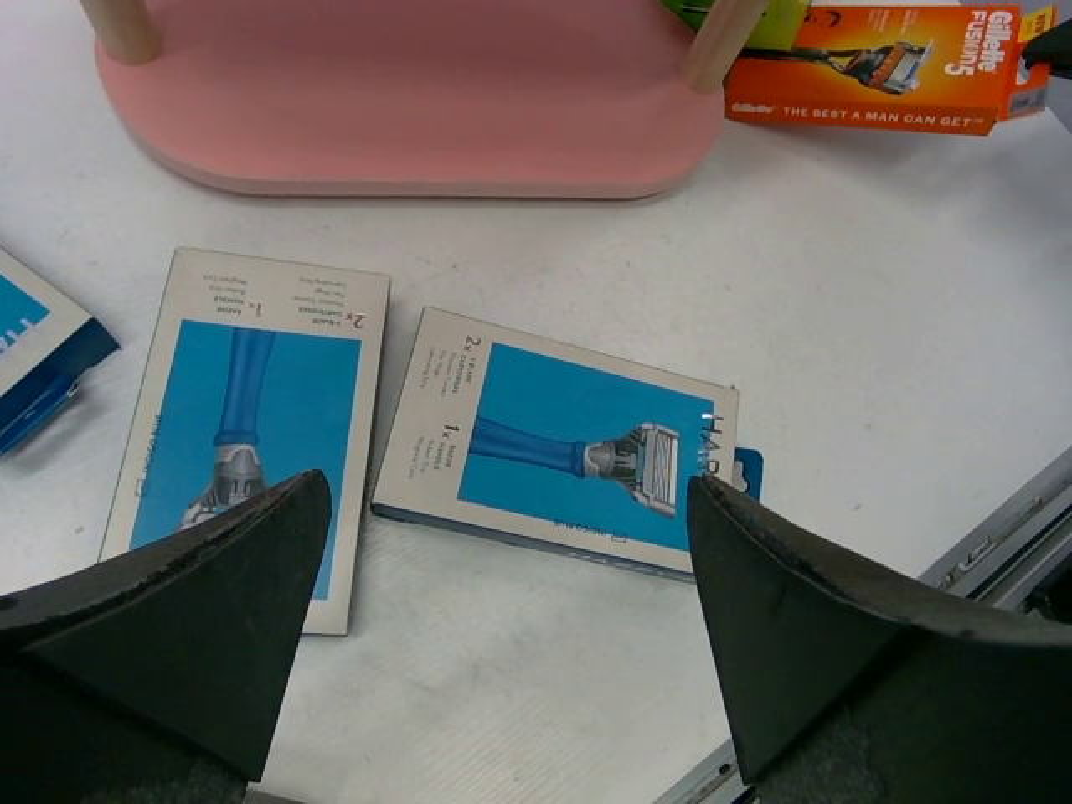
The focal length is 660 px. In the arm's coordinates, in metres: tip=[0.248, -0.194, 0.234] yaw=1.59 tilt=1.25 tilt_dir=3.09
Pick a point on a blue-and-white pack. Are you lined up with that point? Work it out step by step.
Blue-and-white pack: at (51, 339)
Where the gripper would land if it went straight down: (437, 579)
Error right in the picture: about -0.194 m
Error up in the picture: about 0.101 m
Picture right, in the arm's axes = (cos(yaw), sin(yaw)) = (cos(1.59), sin(1.59)) = (-0.019, 1.000)
Picture up, in the arm's axes = (-sin(yaw), cos(yaw)) = (-1.000, -0.019)
Move = error right * picture right + error up * picture up = -0.194 * (-0.019, 1.000) + 0.101 * (-1.000, -0.019) = (-0.097, -0.196) m
Goal = tip + move = (0.248, -0.194) + (-0.097, -0.196) = (0.151, -0.390) m
Length of the move = sqrt((-0.097)^2 + (-0.196)^2) = 0.219 m
Lined up (within 0.02 m)? 0.219 >= 0.02, so no
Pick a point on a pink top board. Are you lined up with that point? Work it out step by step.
Pink top board: at (553, 99)
Where the gripper would land if it went straight down: (437, 579)
Error right in the picture: about 0.054 m
Error up in the picture: about 0.303 m
Picture right, in the arm's axes = (cos(yaw), sin(yaw)) = (cos(1.59), sin(1.59)) = (-0.019, 1.000)
Picture up, in the arm's axes = (-sin(yaw), cos(yaw)) = (-1.000, -0.019)
Move = error right * picture right + error up * picture up = 0.054 * (-0.019, 1.000) + 0.303 * (-1.000, -0.019) = (-0.304, 0.048) m
Goal = tip + move = (0.248, -0.194) + (-0.304, 0.048) = (-0.056, -0.146) m
Length of the move = sqrt((-0.304)^2 + 0.048^2) = 0.308 m
Lined up (within 0.02 m)? 0.308 >= 0.02, so no
